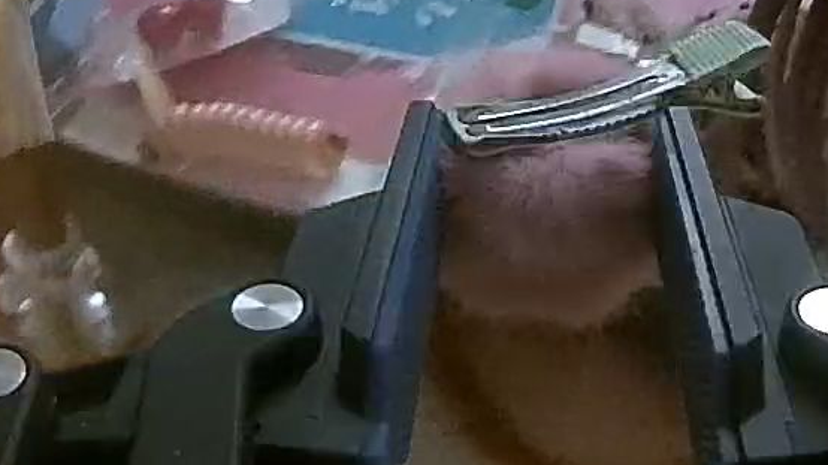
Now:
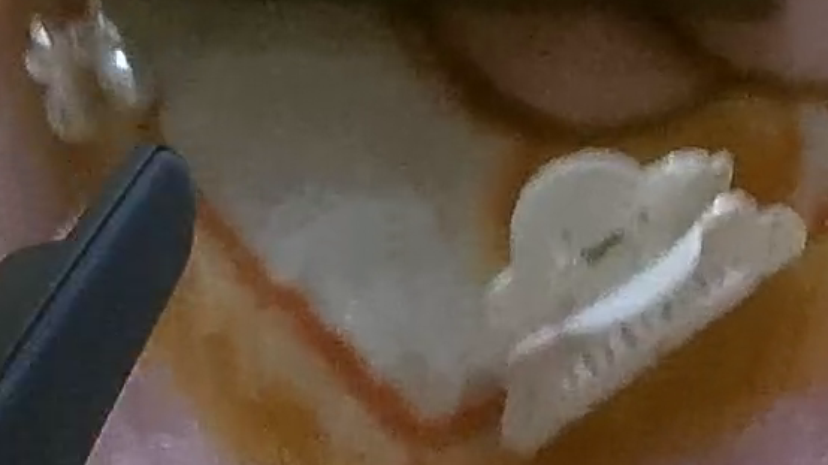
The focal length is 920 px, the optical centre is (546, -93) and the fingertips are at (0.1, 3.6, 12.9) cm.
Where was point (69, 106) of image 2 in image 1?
[40, 343]
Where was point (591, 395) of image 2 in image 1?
out of view
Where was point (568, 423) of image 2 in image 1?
out of view
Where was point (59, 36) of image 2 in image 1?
[32, 260]
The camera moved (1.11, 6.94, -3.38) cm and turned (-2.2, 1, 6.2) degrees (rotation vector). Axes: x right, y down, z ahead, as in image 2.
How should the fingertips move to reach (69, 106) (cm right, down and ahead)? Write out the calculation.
Same point in image 1: (40, 343)
Lens distortion: too large to triangulate
Depth by eye ≈ 24.4 cm
Right of the camera ≈ -14.3 cm
Down from the camera ≈ 6.0 cm
Offset = (right, down, depth) − fingertips = (-14.3, 6.0, 24.4) − (0.1, 3.6, 12.9) = (-14.4, 2.4, 11.5) cm
Between the fingers? no
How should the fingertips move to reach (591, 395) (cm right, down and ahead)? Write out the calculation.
Same point in image 1: out of view, so can't triangulate
Depth by eye ≈ 16.7 cm
Right of the camera ≈ 0.9 cm
Down from the camera ≈ 9.9 cm
Offset = (right, down, depth) − fingertips = (0.9, 9.9, 16.7) − (0.1, 3.6, 12.9) = (0.8, 6.3, 3.8) cm
Between the fingers? no
